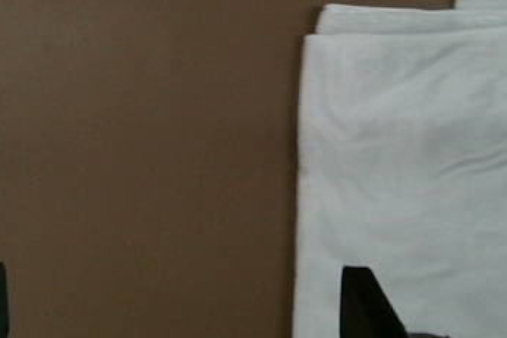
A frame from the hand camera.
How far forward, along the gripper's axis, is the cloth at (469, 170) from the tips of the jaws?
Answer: 32.5 centimeters more.
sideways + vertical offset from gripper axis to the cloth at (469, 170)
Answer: Go 23.5 centimeters right and 3.8 centimeters down.
